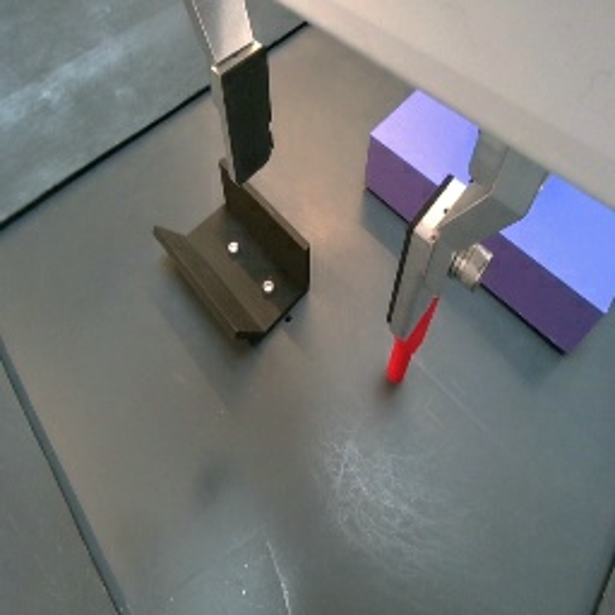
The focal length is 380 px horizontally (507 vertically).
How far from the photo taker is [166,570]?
0.257 m

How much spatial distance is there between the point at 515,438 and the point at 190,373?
10.56 inches

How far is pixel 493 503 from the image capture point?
276 mm

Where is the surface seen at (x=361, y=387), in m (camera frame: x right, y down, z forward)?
(0.051, 0.051, 0.315)

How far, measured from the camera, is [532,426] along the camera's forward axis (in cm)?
30.0

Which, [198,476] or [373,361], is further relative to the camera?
[373,361]

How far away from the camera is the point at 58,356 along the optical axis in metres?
0.327

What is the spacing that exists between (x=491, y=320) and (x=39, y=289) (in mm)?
427

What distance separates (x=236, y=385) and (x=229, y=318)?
45mm

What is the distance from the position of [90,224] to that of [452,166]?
36.9 cm

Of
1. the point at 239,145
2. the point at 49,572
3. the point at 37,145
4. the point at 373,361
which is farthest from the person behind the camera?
the point at 37,145

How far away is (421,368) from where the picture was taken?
1.058ft

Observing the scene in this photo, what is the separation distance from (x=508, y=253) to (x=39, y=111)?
48.4 centimetres

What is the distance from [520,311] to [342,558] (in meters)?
0.227

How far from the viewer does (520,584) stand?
0.253m

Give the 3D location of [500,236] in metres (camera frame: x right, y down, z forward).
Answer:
(0.170, -0.045, 0.316)

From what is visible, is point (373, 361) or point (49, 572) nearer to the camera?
point (49, 572)

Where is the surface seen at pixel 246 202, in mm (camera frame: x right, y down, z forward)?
(-52, -75, 358)

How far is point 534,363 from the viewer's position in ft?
1.062

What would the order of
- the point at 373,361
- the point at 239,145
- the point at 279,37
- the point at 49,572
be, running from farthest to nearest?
the point at 279,37, the point at 373,361, the point at 49,572, the point at 239,145

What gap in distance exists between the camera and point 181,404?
308 mm

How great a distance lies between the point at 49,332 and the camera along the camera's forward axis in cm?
33.7

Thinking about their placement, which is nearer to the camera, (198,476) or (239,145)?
(239,145)
